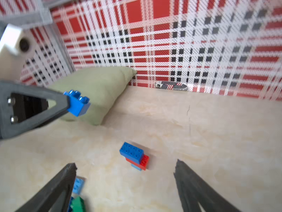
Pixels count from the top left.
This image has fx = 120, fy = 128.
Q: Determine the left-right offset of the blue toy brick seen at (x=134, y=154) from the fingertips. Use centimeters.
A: Roughly 2.7 cm right for the blue toy brick seen at (x=134, y=154).
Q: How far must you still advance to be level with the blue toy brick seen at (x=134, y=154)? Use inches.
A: Around 6.9 in forward.
